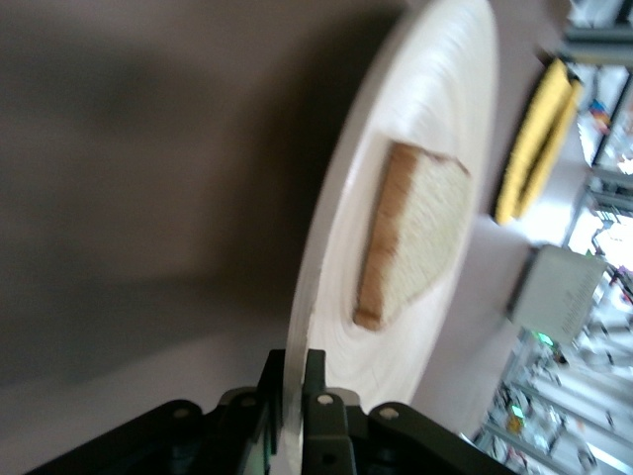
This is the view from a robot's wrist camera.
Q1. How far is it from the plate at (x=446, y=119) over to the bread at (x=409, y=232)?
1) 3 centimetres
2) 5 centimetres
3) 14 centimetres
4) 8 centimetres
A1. 4)

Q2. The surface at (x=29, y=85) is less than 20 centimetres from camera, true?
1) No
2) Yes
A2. 2)

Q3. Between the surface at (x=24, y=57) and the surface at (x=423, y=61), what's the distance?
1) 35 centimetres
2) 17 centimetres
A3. 2)

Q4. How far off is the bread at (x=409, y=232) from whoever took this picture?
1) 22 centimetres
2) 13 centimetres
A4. 1)

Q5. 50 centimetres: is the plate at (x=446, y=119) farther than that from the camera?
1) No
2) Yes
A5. 1)

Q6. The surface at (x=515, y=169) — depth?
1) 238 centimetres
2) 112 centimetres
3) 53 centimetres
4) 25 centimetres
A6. 3)

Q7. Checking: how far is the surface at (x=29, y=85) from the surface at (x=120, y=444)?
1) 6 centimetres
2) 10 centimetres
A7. 2)

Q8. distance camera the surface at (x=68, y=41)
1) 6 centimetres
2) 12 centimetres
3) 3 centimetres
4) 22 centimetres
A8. 2)

